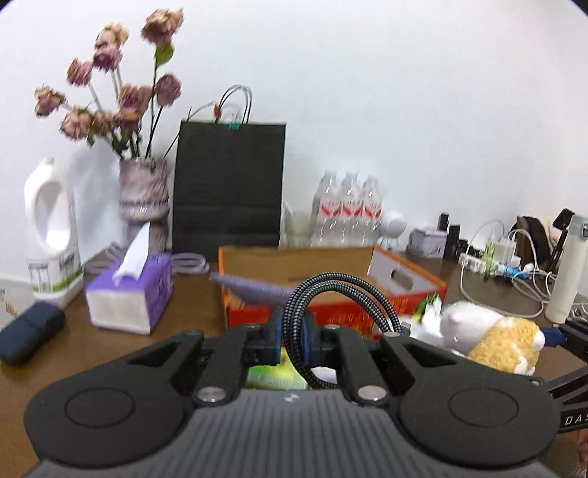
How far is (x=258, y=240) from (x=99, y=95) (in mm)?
639

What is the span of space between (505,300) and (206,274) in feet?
2.22

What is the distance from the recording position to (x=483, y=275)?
0.65m

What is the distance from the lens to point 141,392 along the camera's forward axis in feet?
0.17

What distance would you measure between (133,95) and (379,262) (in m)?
0.61

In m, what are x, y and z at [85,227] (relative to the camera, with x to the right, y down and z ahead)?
(-0.626, -0.057, 0.650)

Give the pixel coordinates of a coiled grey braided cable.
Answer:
[348,290]

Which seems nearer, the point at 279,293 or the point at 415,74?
the point at 279,293

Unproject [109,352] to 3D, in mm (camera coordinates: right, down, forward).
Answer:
(-230, 133, 269)

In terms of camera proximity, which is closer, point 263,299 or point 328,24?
point 263,299

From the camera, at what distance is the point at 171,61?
0.57 metres

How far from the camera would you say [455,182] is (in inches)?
32.52

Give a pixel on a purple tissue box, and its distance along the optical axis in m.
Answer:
[128,297], 0.304 m

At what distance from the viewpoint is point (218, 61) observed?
600mm

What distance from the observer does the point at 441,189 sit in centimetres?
82.3

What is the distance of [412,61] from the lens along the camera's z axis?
2.237 feet

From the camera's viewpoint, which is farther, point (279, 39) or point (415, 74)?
point (415, 74)

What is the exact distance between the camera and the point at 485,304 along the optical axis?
47.8 centimetres

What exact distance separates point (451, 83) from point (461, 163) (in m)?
0.29
